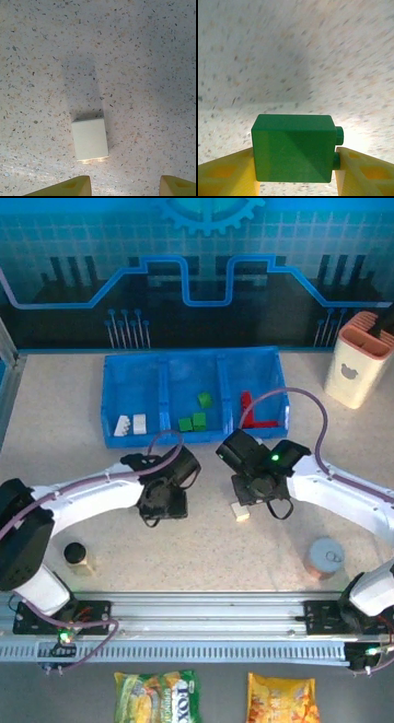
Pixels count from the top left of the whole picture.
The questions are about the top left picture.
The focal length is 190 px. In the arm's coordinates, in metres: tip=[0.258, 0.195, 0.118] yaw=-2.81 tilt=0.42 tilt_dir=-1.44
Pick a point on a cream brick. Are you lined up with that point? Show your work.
Cream brick: pixel (89, 139)
Where the gripper would land: (116, 142)
Error right in the image ≈ -0.025 m
Error up in the image ≈ 0.007 m
Image right, in the arm's axes = (cos(yaw), sin(yaw)) = (cos(-2.81), sin(-2.81)) = (-0.946, -0.326)
Image up, in the arm's axes = (-sin(yaw), cos(yaw)) = (0.326, -0.946)
Move = error right × image right + error up × image up = -0.025 × (-0.946, -0.326) + 0.007 × (0.326, -0.946) = (0.026, 0.002) m
Goal = tip + move = (0.258, 0.195) + (0.026, 0.002) = (0.284, 0.197) m
Length of the move = √(0.026² + 0.002²) = 0.026 m
Lined up (within 0.02 m)? 0.026 ≥ 0.02, so no
